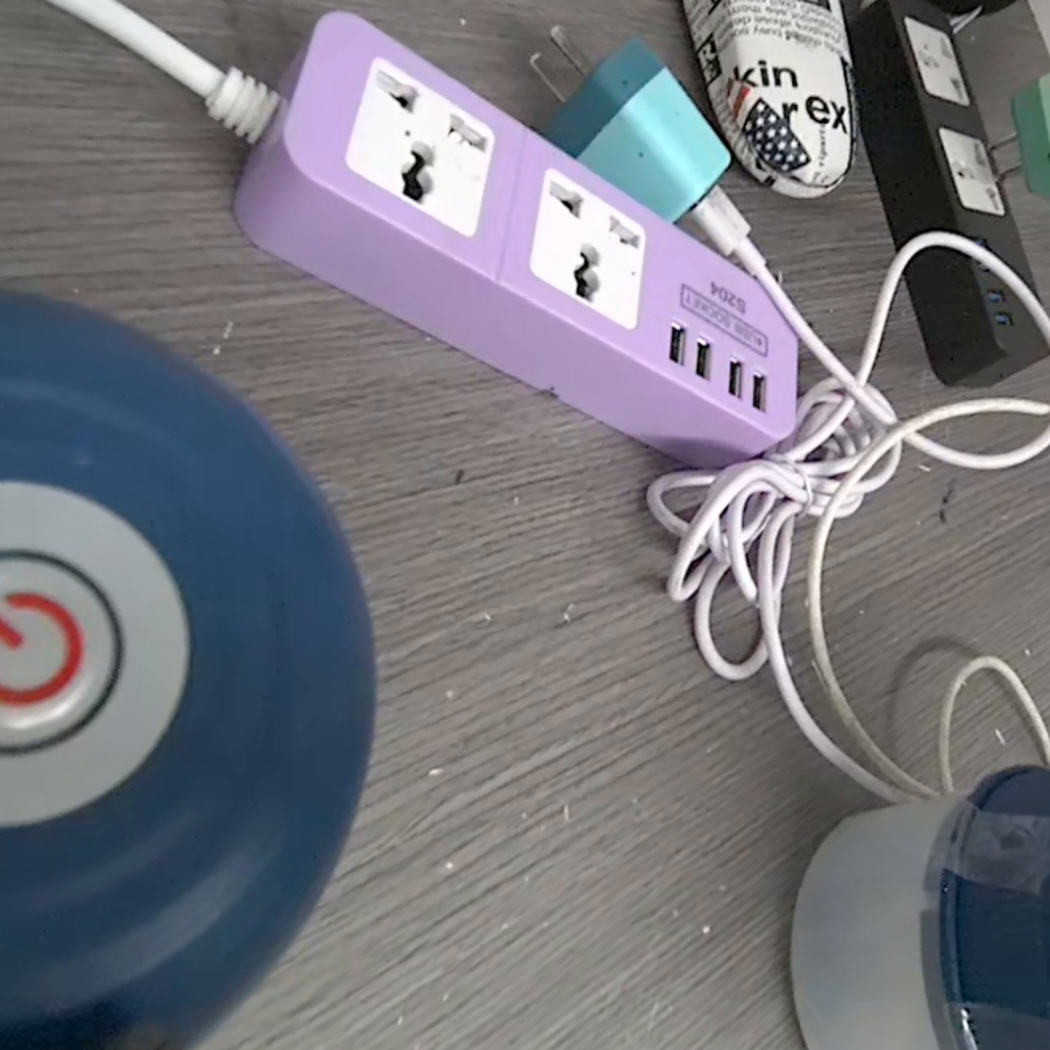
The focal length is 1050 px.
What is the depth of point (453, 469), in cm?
26.9
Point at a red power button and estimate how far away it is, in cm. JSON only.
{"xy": [24, 600], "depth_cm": 9.5}
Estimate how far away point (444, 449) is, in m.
0.269
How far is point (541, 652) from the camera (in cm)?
27.0
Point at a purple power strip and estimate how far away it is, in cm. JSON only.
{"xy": [399, 191], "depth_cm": 24.5}
